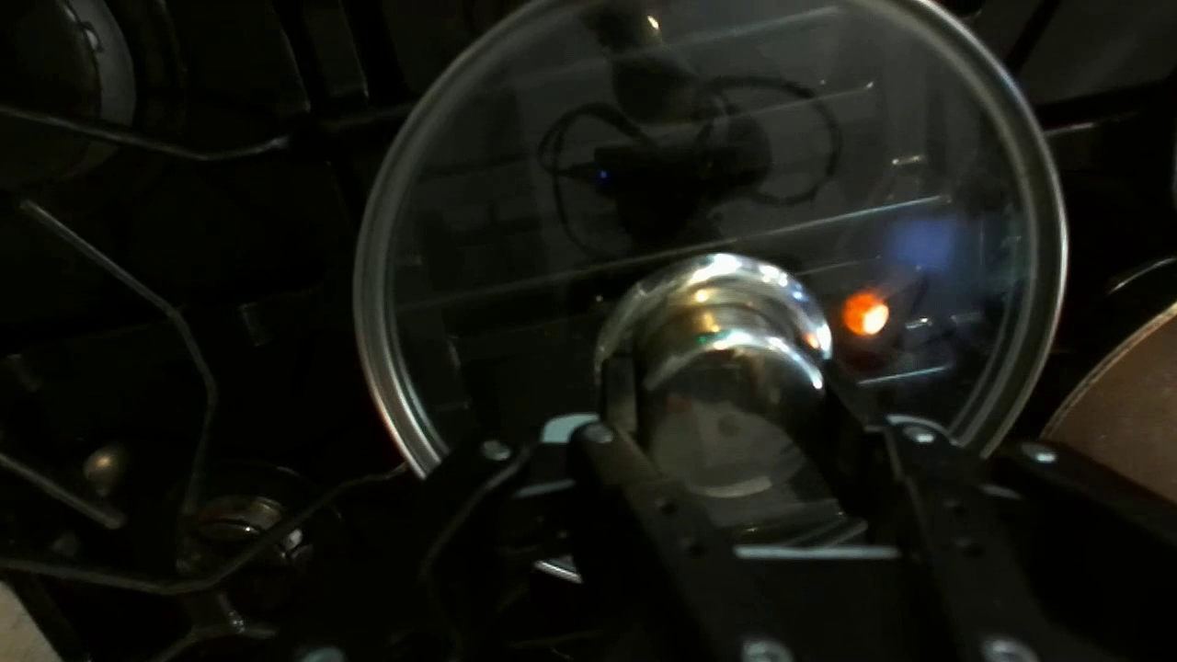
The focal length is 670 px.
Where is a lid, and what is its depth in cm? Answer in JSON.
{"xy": [798, 134], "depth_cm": 18.3}
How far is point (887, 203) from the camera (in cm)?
18.8
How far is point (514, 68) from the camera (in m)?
0.16
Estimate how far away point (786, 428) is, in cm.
14.9
